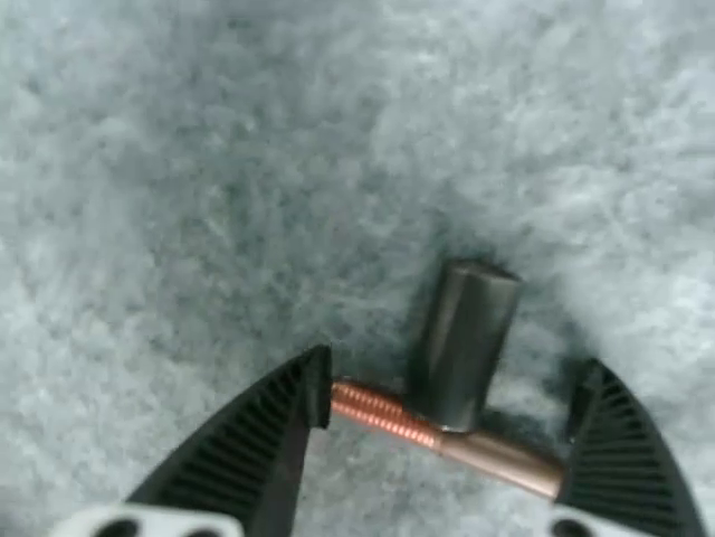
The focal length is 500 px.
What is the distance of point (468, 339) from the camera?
0.341 feet

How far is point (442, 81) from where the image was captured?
0.358 feet

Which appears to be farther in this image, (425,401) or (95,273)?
(95,273)

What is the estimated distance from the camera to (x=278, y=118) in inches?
4.57

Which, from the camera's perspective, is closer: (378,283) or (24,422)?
(378,283)

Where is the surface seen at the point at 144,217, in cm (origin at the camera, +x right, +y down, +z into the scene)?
(-5.6, -1.3, 12.6)

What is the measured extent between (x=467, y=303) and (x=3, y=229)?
0.12 m

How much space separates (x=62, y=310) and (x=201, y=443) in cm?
7.0

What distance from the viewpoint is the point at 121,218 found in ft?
0.41

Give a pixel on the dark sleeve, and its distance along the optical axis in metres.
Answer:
(469, 324), 0.103 metres

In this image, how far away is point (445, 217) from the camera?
0.373 feet

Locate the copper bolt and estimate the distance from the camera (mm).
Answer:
(385, 417), 117 mm

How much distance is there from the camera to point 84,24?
0.12 m

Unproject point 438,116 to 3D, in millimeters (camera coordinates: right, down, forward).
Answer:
(15, -33, 110)

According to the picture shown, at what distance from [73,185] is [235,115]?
4.7 centimetres

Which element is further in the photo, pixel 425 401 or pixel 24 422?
pixel 24 422

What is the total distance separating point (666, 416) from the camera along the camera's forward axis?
4.44 inches

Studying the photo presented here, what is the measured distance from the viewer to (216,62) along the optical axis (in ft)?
0.38

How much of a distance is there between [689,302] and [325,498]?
3.85 inches
